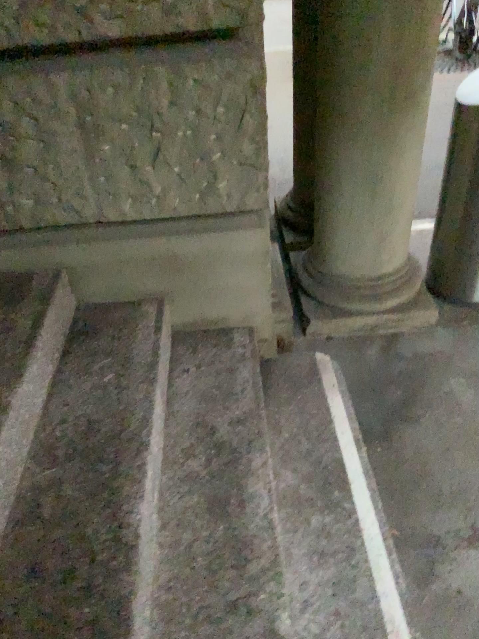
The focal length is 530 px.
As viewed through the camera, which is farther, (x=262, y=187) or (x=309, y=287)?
(x=309, y=287)

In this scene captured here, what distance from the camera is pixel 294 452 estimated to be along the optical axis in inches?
66.3

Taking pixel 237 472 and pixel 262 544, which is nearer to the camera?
pixel 262 544

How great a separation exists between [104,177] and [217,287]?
0.53 metres

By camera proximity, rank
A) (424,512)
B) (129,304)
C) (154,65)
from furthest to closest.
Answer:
(129,304)
(424,512)
(154,65)

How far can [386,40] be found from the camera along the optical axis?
5.65 ft

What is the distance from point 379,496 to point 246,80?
4.31 ft

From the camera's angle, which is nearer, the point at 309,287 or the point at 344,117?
the point at 344,117

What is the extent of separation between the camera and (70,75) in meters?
1.40

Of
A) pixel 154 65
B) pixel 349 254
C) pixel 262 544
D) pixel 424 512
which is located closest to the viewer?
pixel 262 544

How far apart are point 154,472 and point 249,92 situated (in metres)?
1.04

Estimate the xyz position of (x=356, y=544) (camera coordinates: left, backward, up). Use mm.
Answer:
(-323, -1440, -631)

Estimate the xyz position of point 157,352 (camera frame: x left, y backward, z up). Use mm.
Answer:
(258, -1679, -125)

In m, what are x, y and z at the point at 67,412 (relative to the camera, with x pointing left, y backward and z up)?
(0.47, -1.45, -0.27)

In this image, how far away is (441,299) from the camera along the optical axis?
7.97 ft

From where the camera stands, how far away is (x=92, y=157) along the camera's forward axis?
153 cm

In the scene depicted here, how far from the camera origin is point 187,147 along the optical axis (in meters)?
1.53

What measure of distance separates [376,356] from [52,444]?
4.47ft

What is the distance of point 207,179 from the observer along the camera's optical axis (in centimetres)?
161

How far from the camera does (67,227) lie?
1.69 meters

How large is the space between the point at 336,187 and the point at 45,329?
1.24 metres

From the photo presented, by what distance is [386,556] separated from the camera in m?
1.41

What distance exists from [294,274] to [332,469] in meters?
1.04
